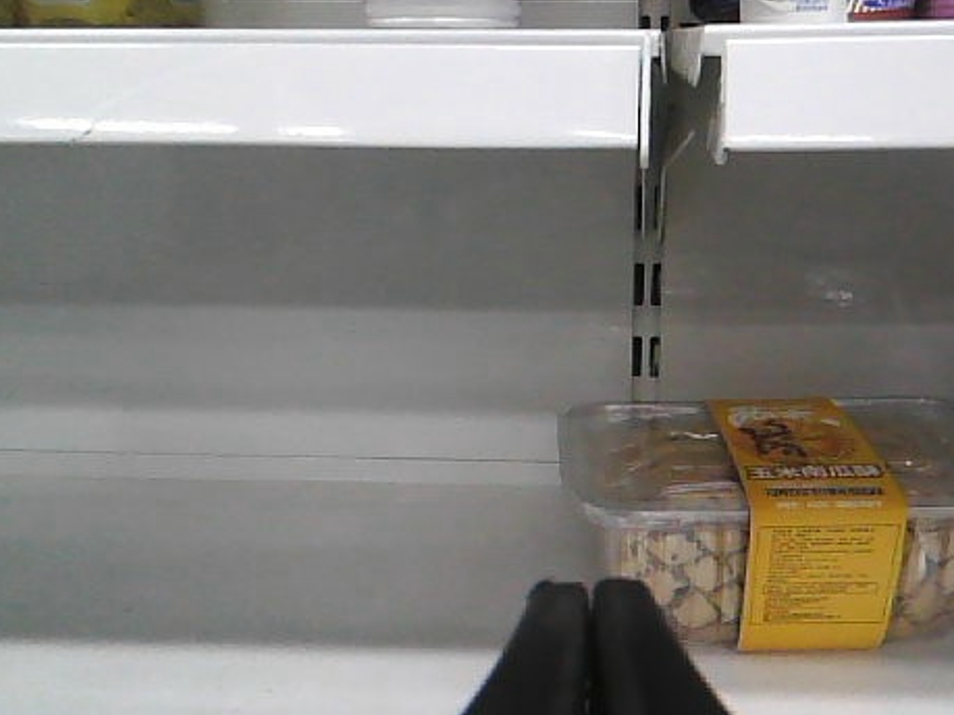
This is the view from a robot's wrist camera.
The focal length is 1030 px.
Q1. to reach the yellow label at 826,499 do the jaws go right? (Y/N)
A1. Y

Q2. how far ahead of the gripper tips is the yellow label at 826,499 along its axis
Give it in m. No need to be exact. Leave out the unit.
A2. 0.32

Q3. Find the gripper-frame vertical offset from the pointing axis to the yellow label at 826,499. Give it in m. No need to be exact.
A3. down by 0.14

